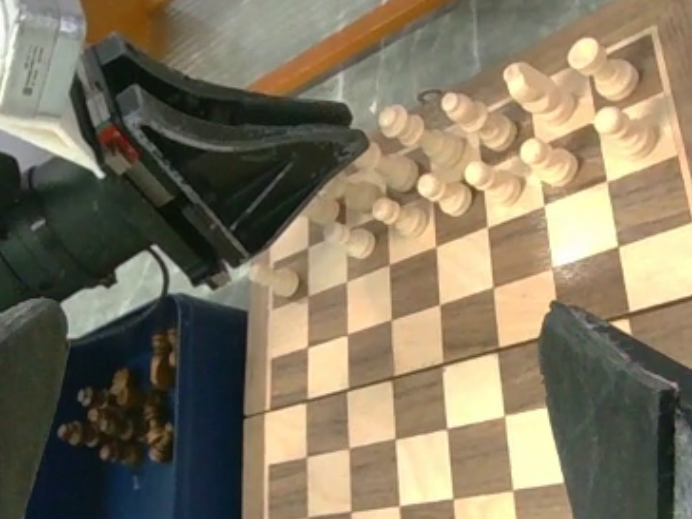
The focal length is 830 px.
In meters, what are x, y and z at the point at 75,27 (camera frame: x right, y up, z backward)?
(-0.093, 0.080, -0.278)

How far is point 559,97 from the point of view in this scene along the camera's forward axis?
1.185 ft

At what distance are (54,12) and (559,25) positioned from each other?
10.08 inches

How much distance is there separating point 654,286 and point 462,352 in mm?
94

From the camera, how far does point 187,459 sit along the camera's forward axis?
45.8 cm

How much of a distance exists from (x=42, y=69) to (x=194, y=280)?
12.6 centimetres

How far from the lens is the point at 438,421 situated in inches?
14.82

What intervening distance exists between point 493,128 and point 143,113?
161 mm

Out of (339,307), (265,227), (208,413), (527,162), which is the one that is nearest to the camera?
(527,162)

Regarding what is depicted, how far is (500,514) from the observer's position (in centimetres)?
34.1

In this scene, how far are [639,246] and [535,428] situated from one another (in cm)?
8.5

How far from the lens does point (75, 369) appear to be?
2.026ft

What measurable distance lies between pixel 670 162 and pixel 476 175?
0.092 m

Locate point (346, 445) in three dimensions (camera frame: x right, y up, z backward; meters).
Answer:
(0.000, -0.092, -0.413)

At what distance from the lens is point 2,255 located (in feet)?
1.134

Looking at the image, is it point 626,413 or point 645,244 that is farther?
point 645,244

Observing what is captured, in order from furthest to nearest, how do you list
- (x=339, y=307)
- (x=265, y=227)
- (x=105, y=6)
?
(x=105, y=6) → (x=339, y=307) → (x=265, y=227)

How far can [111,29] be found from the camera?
2.308 ft

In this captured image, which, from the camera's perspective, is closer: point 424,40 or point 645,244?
point 645,244

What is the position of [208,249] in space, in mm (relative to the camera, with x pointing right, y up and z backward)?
(-62, 4, -370)

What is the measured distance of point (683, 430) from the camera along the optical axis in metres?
0.091

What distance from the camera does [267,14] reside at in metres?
0.610

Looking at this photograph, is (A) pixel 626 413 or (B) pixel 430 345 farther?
(B) pixel 430 345
